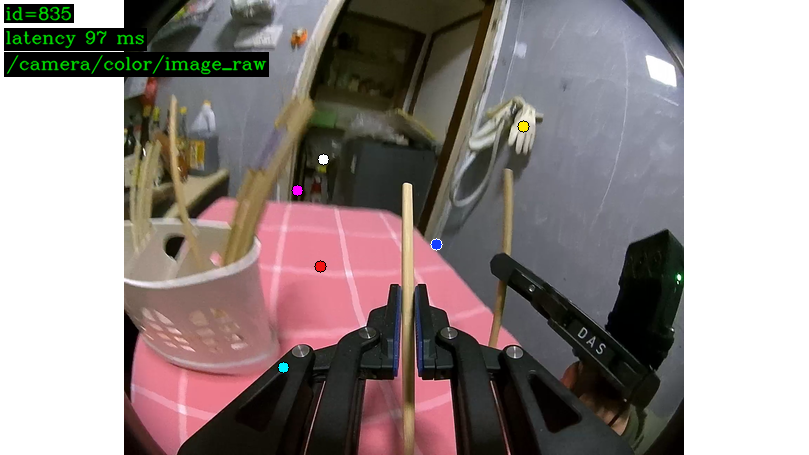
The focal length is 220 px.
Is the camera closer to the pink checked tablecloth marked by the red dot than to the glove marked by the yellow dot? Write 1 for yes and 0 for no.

1

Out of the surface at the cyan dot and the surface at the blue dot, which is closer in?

The surface at the cyan dot

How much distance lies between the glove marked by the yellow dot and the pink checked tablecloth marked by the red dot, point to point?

Approximately 79.0 cm

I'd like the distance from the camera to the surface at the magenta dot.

Approximately 150.2 cm

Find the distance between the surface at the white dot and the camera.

Approximately 181.7 cm

